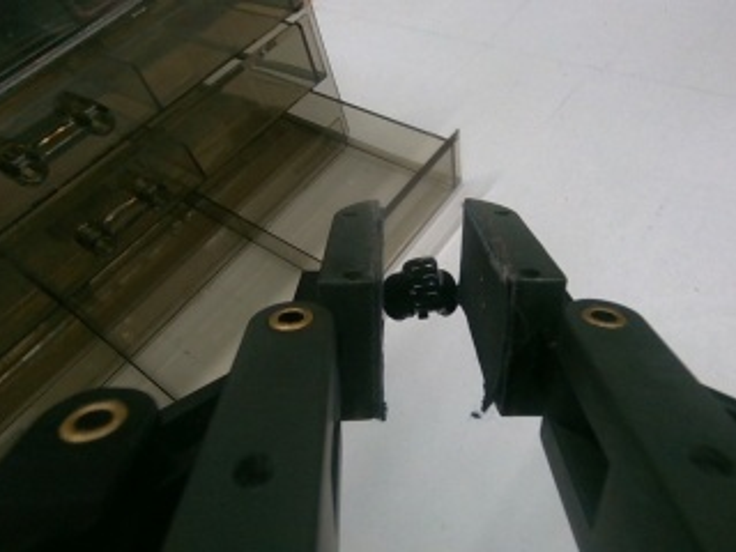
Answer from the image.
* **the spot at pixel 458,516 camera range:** 151 mm.
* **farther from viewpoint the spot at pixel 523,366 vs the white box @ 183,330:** White box not visible.
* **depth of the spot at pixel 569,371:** 74 mm.
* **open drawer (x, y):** 369,173
